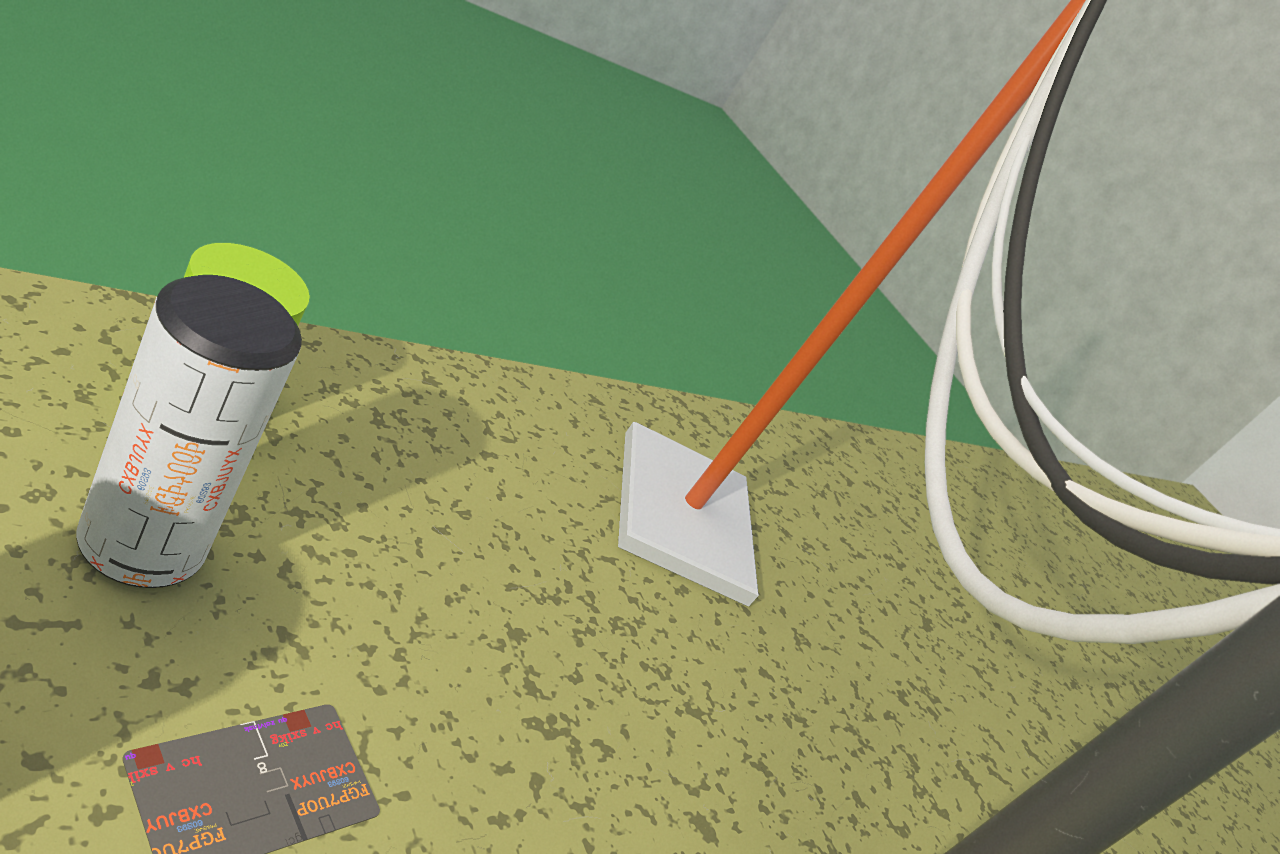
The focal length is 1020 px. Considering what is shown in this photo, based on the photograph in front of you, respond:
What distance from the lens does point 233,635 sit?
0.438m

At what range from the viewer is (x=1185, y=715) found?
0.854ft

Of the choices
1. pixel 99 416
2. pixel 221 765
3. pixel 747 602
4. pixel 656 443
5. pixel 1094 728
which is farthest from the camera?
pixel 1094 728

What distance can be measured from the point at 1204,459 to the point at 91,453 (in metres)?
2.815

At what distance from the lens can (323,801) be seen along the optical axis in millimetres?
403

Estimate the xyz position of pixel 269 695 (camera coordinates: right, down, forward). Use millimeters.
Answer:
(-155, 112, 426)

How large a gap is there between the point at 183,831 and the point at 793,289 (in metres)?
2.853

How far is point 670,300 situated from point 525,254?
41.8 centimetres

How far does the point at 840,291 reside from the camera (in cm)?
331.5

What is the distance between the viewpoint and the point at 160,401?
374 millimetres

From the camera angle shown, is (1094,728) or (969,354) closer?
(969,354)

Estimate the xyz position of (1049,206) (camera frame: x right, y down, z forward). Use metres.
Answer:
(1.247, -0.671, 3.096)

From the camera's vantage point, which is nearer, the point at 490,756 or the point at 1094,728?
the point at 490,756

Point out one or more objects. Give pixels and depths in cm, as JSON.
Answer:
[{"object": "can", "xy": [186, 428], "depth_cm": 37.9}]

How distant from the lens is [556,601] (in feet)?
1.837

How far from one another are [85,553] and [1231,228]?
2947 millimetres

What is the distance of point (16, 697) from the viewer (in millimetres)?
371

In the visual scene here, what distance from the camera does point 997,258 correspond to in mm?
464
